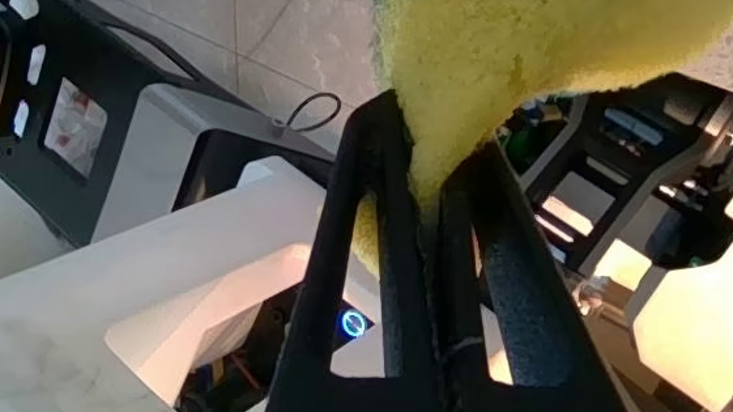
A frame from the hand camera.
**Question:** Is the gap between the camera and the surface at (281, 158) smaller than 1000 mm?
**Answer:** Yes

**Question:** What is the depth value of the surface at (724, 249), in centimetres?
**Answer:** Around 103.4 cm

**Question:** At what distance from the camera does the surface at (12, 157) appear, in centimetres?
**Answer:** Around 59.8 cm

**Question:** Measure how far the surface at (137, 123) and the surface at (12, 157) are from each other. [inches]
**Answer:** Around 5.4 in

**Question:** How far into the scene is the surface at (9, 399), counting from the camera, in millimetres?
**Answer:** Around 275 mm

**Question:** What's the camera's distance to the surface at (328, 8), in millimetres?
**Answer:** Around 1531 mm

